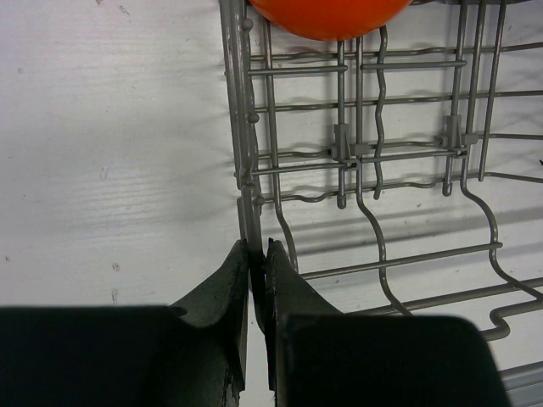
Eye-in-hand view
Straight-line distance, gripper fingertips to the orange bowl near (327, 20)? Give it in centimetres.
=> around 12.8 cm
